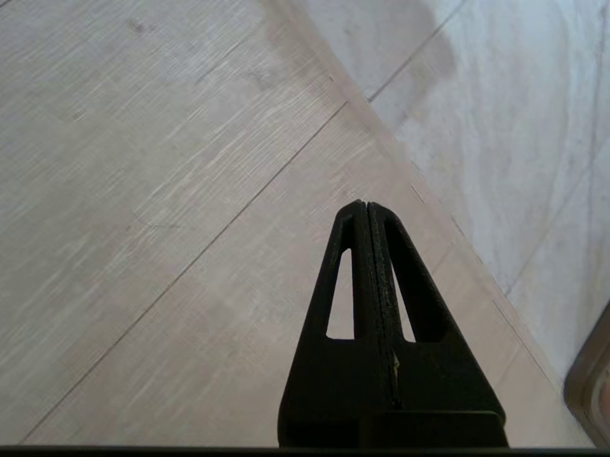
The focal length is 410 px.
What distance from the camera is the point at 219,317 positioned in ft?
1.043

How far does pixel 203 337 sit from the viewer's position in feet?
1.028

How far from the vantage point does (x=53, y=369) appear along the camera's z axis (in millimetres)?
273

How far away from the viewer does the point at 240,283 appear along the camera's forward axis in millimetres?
325
